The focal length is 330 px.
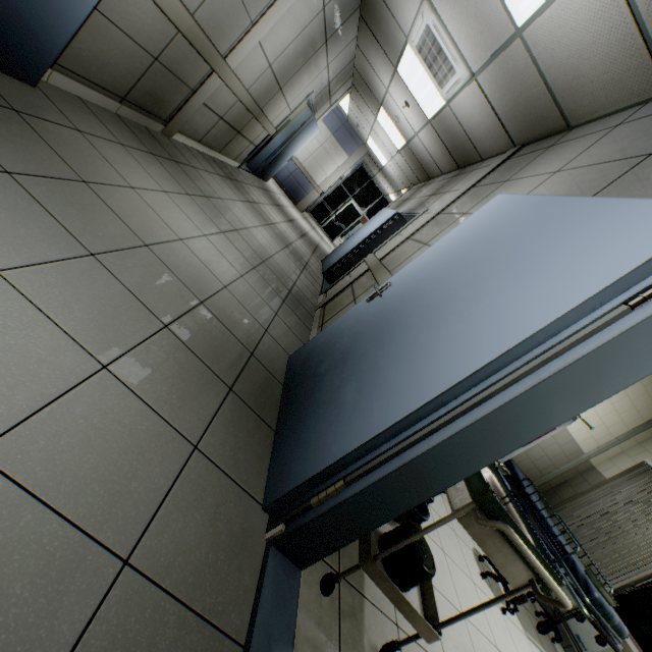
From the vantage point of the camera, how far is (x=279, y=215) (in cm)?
774

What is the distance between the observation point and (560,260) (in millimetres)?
1346

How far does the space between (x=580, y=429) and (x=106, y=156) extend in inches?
278

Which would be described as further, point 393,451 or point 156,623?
point 393,451

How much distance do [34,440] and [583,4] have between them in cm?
396

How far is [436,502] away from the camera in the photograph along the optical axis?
3.67m

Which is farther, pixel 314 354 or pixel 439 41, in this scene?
pixel 439 41

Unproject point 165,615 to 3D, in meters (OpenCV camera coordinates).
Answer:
(-0.47, 0.85, 0.96)

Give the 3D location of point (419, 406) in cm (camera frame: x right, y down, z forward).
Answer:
(36, 32, 127)

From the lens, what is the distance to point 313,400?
1.90 meters

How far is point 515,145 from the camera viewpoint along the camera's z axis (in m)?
4.04

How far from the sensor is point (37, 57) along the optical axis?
2.05 meters

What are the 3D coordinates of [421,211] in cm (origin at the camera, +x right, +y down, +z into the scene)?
(151, -182, 518)

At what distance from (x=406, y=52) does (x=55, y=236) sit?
5463 mm

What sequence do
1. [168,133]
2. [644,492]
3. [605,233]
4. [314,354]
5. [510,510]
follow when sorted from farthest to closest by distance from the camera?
[644,492], [168,133], [314,354], [510,510], [605,233]

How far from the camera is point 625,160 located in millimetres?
1924

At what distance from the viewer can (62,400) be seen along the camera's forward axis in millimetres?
1102

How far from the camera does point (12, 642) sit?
0.70m

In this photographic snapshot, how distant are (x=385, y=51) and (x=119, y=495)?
6876mm

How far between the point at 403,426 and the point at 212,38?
13.8 ft

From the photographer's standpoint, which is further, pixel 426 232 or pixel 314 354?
pixel 426 232

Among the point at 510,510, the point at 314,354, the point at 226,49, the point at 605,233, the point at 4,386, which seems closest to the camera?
the point at 4,386

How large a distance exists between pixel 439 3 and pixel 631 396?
595 cm
